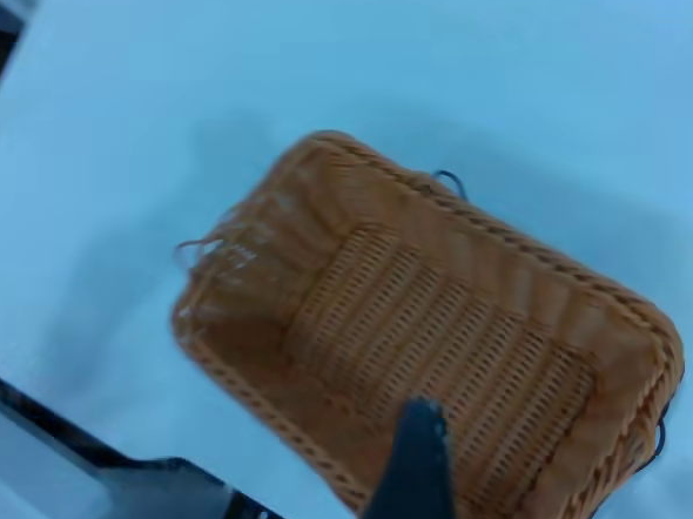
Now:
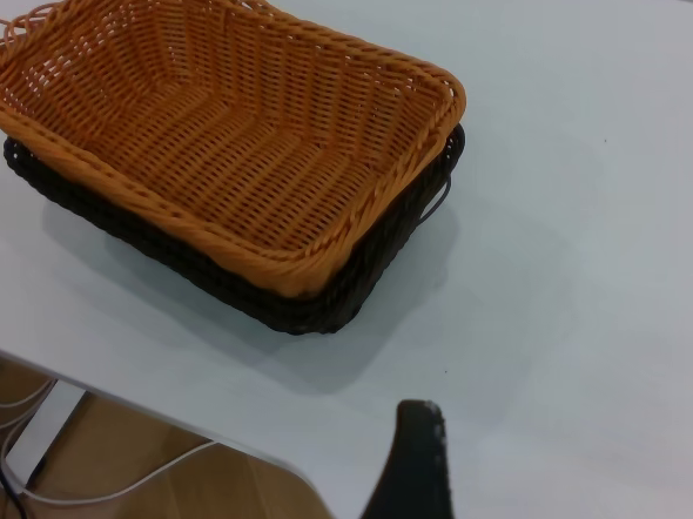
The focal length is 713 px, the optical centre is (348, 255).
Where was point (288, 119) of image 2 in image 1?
[479, 283]
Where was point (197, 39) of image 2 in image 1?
[377, 201]
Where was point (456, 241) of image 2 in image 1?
[681, 410]
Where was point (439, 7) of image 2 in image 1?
[661, 53]
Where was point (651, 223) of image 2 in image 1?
out of view
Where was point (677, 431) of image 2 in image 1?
out of view
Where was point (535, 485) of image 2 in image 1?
out of view
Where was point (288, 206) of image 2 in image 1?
[485, 398]
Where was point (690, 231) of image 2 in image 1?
out of view
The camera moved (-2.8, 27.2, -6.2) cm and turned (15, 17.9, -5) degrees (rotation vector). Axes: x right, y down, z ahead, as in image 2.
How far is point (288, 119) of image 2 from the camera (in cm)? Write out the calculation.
Match in image 1: (479, 283)
Lens distortion: small
Corrected for the turn = (479, 283) rotated by (-15, -17.9, 5) degrees = (242, 479)
Parallax in y = 479 - 119 = 360 px
Pixels from centre = 479 - 255 = 224 px
Depth = (focal length * move down - pixels from centre * move ahead) / parallax = (713 * 27.2 - 224 * (-6.2)) / 360 = (19393.6 - (-1388.8)) / 360 = 20782.4 / 360 = 57.7 cm
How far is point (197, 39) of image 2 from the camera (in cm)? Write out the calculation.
Match in image 1: (377, 201)
Lens distortion: small
Corrected for the turn = (377, 201) rotated by (-15, -17.9, 5) degrees = (143, 385)
Parallax in y = 385 - 39 = 346 px
Pixels from centre = 385 - 255 = 130 px
Depth = (focal length * move down - pixels from centre * move ahead) / parallax = (713 * 27.2 - 130 * (-6.2)) / 346 = (19393.6 - (-806)) / 346 = 20199.6 / 346 = 58.4 cm
